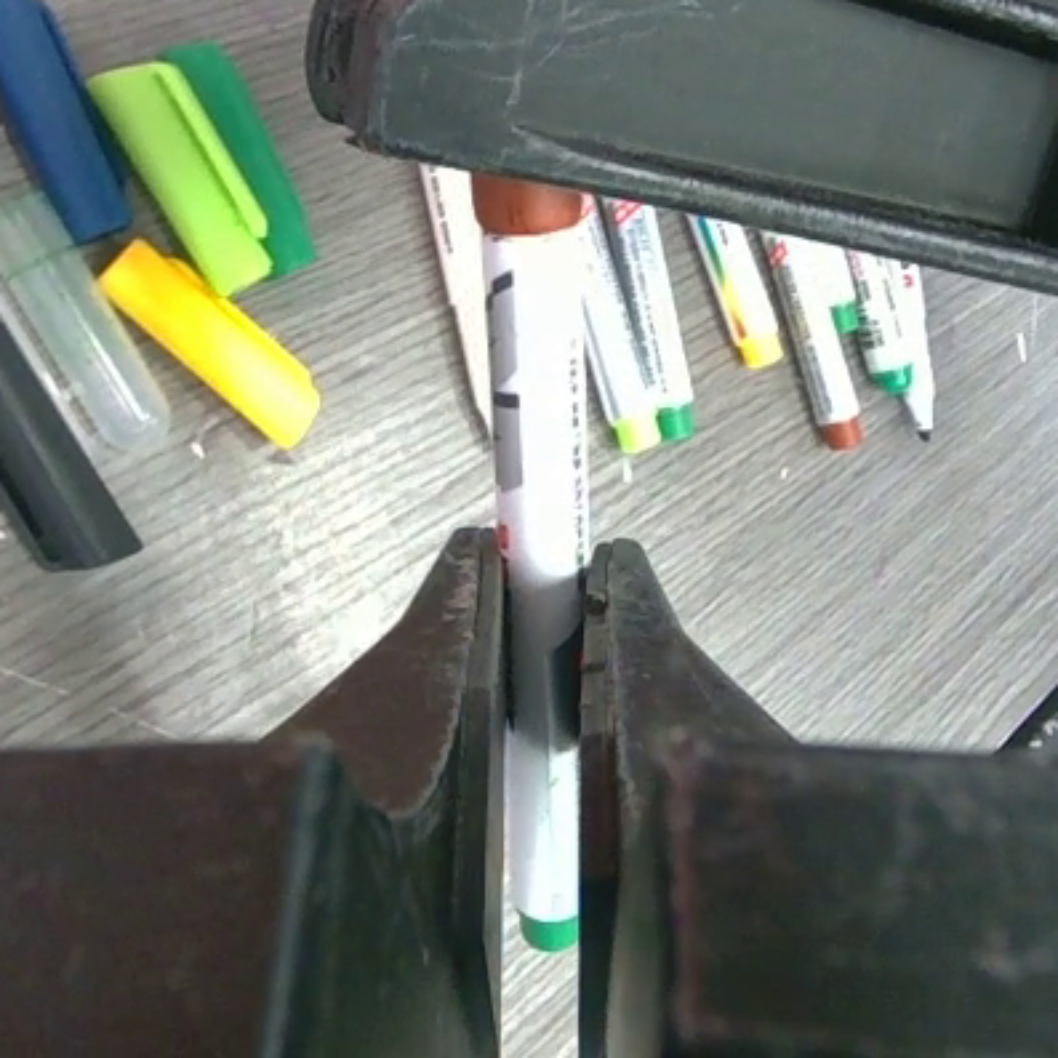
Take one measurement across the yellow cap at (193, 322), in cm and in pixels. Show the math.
True size ≈ 4.1 cm
Edge pixels: (119, 258), (310, 423)
Apparent size = √((310 − 119)² + (423 − 258)²) = 252 px
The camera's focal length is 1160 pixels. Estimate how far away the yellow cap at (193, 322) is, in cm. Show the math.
Depth = focal length × true size / apparent size = 1160 × 4.1 / 252 = 18.9 cm
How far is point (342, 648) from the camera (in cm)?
21.1
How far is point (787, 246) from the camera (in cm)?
27.5
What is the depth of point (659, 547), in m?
0.257
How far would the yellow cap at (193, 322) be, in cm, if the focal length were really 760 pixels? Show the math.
Depth = focal length × true size / apparent size = 760 × 4.1 / 252 = 12.4 cm
